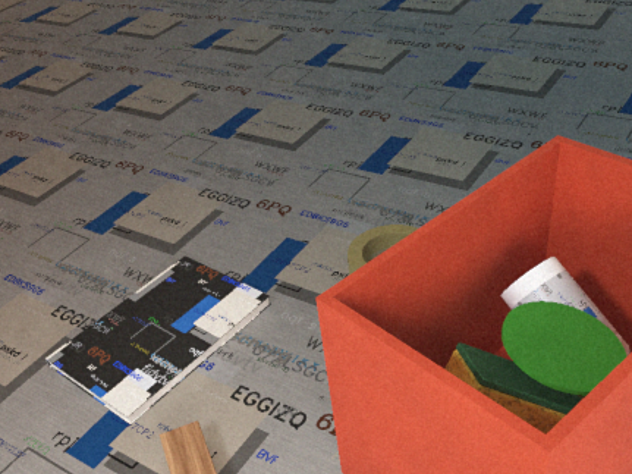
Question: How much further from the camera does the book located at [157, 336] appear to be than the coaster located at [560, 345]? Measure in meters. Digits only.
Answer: 0.27

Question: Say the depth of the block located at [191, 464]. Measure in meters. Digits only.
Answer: 0.64

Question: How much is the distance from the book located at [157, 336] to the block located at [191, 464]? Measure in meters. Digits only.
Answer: 0.21

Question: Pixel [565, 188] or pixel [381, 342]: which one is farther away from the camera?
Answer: pixel [565, 188]

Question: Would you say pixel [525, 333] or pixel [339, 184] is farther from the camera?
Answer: pixel [339, 184]

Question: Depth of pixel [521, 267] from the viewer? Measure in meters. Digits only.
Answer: 0.71

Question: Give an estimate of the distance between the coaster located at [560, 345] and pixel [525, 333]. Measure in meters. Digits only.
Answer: 0.03

